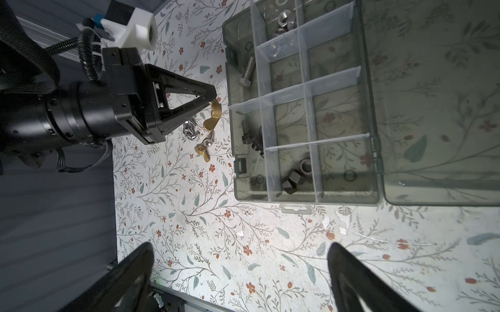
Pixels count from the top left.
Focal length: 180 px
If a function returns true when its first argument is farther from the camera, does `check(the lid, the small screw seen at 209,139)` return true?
no

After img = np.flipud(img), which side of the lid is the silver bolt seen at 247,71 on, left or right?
left

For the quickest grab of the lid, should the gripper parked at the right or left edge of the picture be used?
right

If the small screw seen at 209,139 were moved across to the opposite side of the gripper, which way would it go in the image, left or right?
right

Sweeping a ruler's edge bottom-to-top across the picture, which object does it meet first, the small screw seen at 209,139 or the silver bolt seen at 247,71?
the small screw

